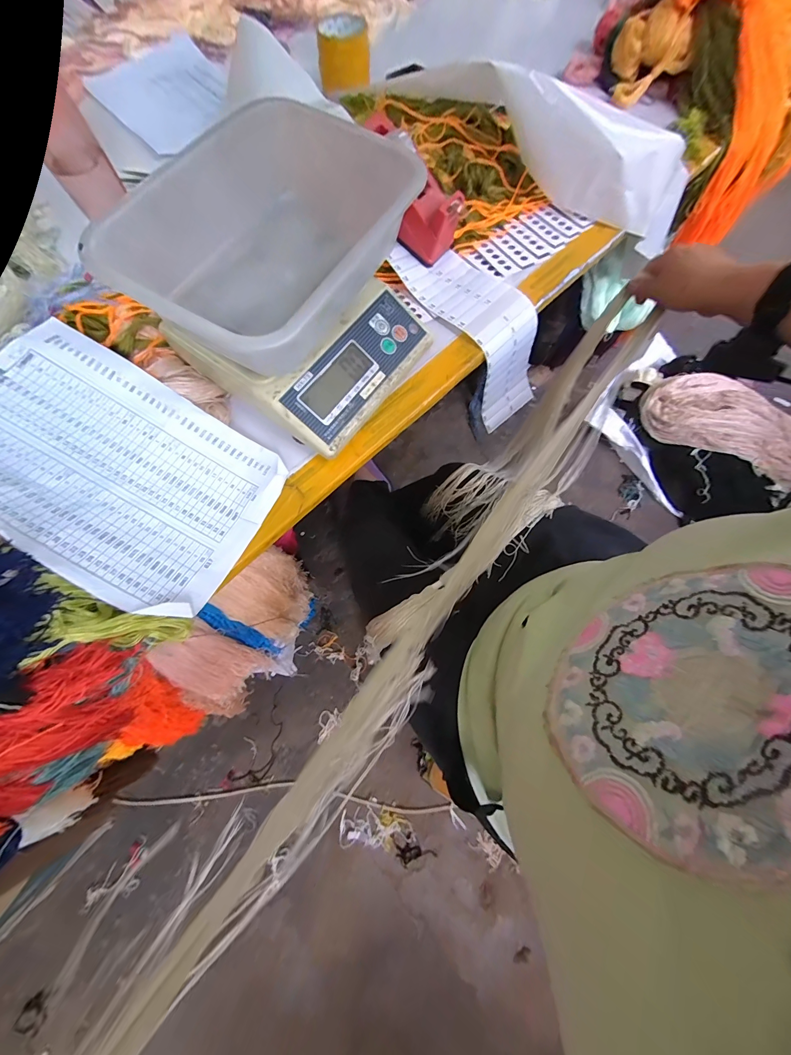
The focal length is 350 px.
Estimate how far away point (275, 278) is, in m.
0.301
